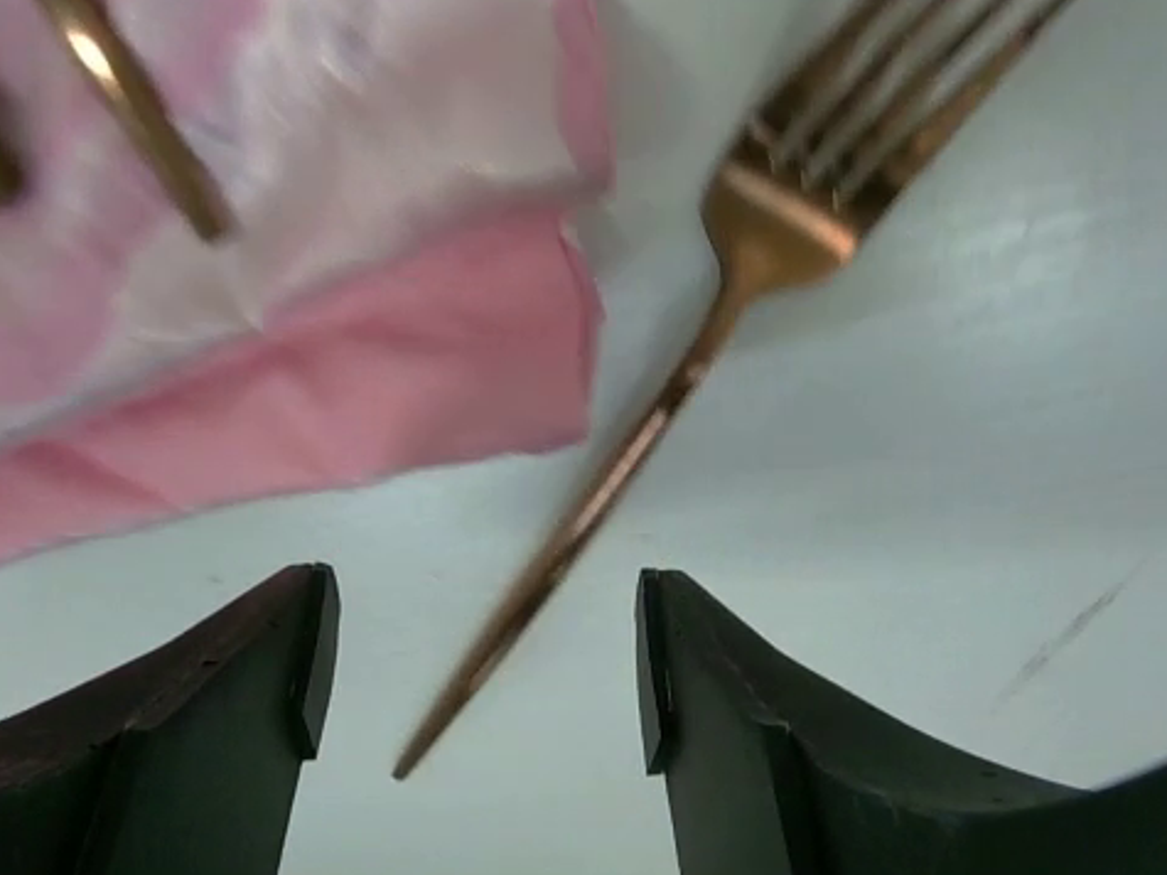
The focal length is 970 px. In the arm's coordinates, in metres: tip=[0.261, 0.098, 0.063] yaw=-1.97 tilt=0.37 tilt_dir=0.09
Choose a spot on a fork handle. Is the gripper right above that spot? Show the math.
Fork handle: at (578, 524)
Where the gripper would land: (536, 441)
Offset right in the image ≈ 0.009 m
Offset up in the image ≈ -0.016 m
Image right, in the arm's axes = (cos(yaw), sin(yaw)) = (cos(-1.97), sin(-1.97)) = (-0.389, -0.921)
Image up, in the arm's axes = (-sin(yaw), cos(yaw)) = (0.921, -0.389)
Move = offset right * image right + offset up * image up = 0.009 * (-0.389, -0.921) + (-0.016) * (0.921, -0.389) = (-0.018, -0.002) m
New position = tip + move = (0.261, 0.098) + (-0.018, -0.002) = (0.243, 0.096) m
Length of the move = sqrt((-0.018)^2 + (-0.002)^2) = 0.018 m
Lined up (within 0.02 m)? 0.018 < 0.02, so yes
